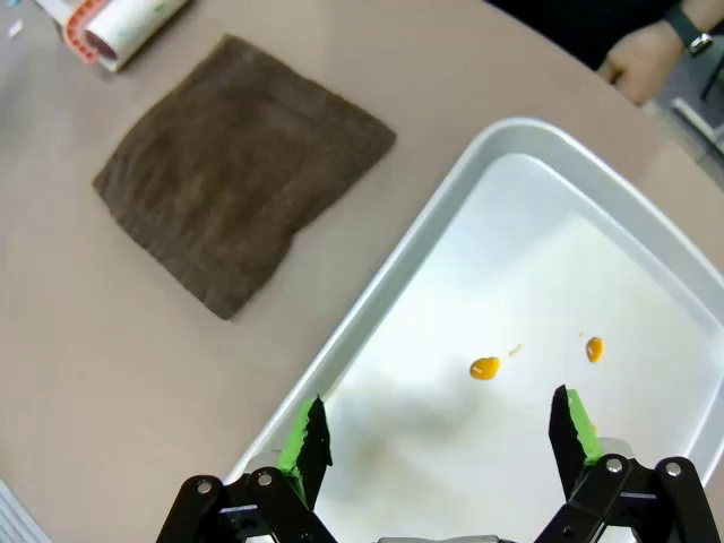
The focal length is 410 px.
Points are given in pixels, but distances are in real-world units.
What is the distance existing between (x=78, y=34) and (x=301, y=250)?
25.6cm

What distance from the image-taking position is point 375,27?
284 millimetres

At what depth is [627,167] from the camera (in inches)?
10.31

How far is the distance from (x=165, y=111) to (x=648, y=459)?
1.428ft

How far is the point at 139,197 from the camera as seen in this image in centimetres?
25.0

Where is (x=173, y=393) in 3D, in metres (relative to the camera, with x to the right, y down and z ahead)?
(-0.117, 0.070, 0.242)

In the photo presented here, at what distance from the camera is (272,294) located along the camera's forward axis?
0.823 feet

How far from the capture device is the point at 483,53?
279mm

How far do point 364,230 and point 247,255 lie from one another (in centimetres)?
7.4

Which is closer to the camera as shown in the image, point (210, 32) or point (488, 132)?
point (488, 132)

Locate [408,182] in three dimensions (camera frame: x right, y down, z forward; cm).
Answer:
(3.4, -6.5, 26.1)

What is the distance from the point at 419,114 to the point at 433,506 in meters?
0.259

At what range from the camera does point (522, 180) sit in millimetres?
260

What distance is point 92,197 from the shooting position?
0.874 feet

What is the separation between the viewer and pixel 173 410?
0.789 feet

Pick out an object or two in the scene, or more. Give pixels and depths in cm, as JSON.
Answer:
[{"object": "cloth", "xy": [238, 171], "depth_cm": 25.3}, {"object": "tray", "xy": [532, 249], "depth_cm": 25.3}]
